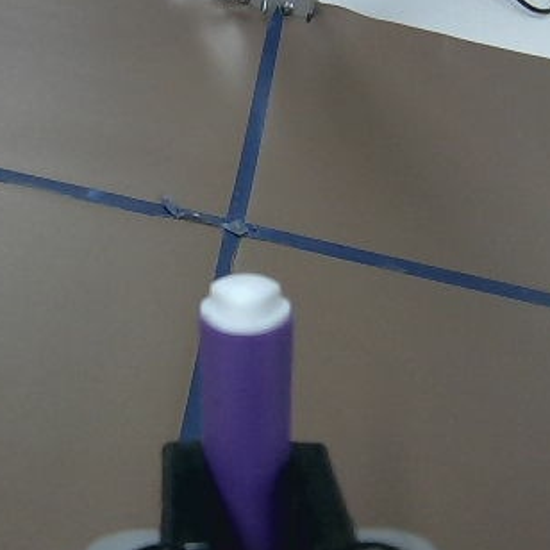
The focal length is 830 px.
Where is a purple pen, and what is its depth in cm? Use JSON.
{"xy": [243, 315], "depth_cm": 13.6}
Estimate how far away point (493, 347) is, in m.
0.411
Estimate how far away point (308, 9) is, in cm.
57.7
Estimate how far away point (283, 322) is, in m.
0.137
